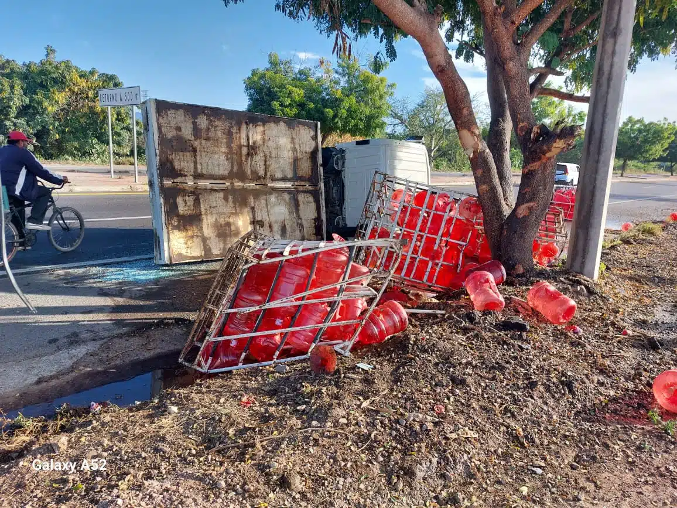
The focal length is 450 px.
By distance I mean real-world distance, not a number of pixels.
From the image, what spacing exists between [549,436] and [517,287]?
2.52 meters

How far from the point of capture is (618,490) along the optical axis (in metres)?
2.21

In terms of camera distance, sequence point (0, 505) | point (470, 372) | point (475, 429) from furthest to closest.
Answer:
point (470, 372), point (475, 429), point (0, 505)

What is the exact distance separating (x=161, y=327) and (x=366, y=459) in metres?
3.06

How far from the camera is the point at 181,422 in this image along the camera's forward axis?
8.30 feet

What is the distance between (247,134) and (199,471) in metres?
5.53

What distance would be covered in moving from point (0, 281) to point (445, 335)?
221 inches

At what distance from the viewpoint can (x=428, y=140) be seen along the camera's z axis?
37500 mm

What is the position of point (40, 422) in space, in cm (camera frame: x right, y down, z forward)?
(-188, 106, 281)

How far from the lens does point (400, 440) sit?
2424mm

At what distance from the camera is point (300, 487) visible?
2.04m

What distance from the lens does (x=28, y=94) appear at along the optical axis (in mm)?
28953

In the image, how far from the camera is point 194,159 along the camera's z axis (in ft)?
20.4

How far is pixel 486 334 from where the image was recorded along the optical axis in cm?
366

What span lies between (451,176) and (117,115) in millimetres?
24718

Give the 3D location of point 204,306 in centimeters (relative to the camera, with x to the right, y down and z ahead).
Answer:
(-96, 38, 320)

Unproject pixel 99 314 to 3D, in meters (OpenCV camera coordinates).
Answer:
(-2.61, 0.66, 4.87)

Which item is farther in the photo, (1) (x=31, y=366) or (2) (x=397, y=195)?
(2) (x=397, y=195)

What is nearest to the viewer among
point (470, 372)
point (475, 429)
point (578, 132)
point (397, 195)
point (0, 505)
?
point (0, 505)

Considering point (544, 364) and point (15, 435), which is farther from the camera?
point (544, 364)

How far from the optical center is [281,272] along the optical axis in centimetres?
339

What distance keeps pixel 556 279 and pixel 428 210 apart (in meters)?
1.66

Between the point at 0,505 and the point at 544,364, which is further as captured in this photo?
the point at 544,364
